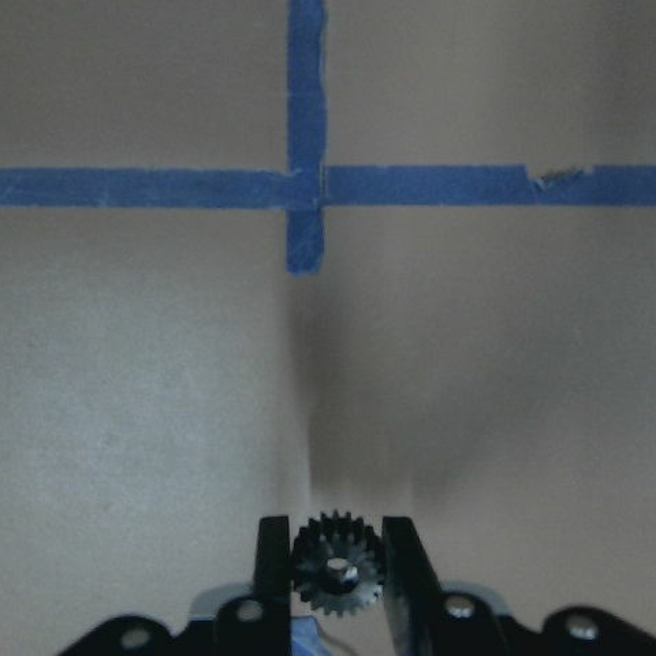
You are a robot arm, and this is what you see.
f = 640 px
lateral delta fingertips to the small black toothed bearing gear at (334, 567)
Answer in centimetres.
Left by 0.1 cm
